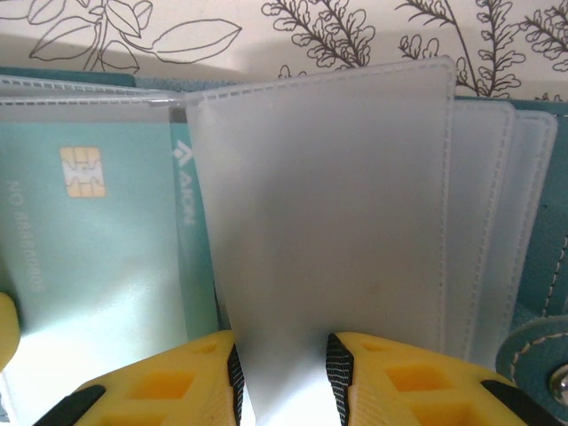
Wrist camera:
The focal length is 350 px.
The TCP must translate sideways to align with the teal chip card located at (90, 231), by 46 mm left.
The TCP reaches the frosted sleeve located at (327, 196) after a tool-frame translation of 7 mm right, 45 mm up and 4 mm back.
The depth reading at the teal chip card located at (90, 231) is 79 mm.
